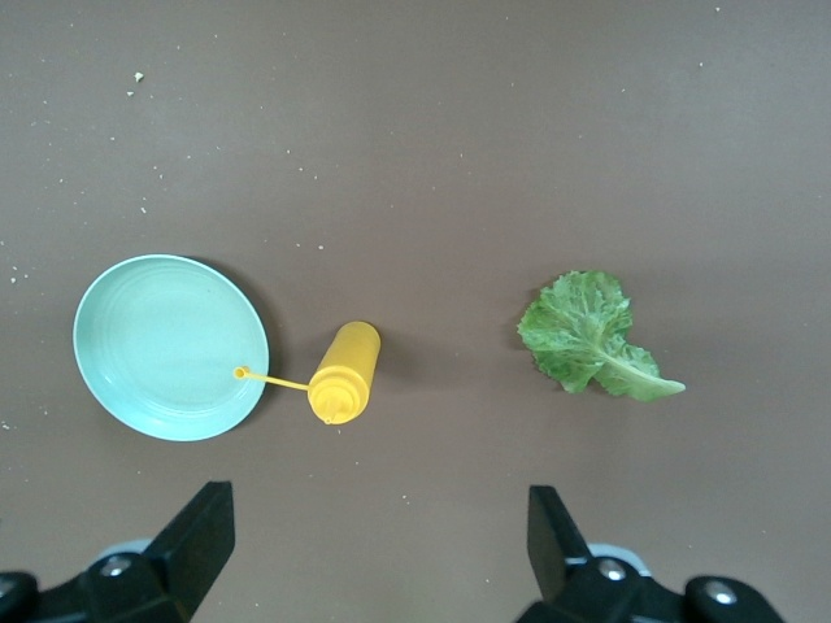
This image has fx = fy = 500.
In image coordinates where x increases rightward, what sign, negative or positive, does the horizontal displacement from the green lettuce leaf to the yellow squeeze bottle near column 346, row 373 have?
Negative.
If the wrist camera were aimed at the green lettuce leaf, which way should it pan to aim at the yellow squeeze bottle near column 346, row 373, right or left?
Left.
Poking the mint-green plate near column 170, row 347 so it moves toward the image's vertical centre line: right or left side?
Left.
